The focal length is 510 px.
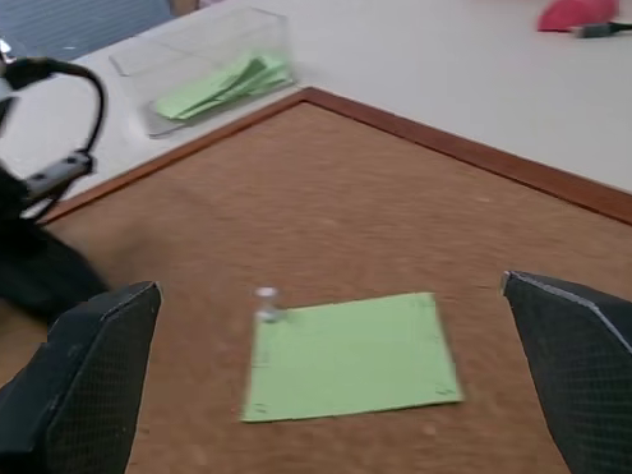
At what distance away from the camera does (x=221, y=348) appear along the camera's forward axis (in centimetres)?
19.9

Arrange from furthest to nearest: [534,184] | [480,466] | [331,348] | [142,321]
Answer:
1. [534,184]
2. [331,348]
3. [480,466]
4. [142,321]

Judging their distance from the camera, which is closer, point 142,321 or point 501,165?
point 142,321

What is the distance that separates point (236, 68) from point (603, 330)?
41.8cm

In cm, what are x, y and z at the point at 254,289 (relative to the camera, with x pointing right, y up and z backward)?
(-2.7, -2.3, -22.4)

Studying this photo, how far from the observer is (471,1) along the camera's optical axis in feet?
1.755

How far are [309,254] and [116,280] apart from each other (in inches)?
3.88

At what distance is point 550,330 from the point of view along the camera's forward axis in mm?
87

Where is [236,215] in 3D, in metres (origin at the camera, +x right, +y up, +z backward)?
(-0.043, 0.012, -0.274)

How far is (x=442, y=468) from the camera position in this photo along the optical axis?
14.8 cm

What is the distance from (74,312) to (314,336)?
0.422 feet

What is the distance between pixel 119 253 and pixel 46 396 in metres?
0.220

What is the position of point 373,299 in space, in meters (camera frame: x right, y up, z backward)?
(0.023, -0.025, -0.205)

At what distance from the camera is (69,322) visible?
0.072m

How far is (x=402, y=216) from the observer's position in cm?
24.5

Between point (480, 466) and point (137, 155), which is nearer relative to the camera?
point (480, 466)

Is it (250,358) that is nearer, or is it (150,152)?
(250,358)

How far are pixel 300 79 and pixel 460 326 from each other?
324mm

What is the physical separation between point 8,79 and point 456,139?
223 mm

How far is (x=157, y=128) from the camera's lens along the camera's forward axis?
0.424 meters

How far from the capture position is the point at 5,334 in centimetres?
22.9

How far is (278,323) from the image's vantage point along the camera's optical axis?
20.4 centimetres

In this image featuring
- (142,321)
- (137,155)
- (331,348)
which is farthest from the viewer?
(137,155)
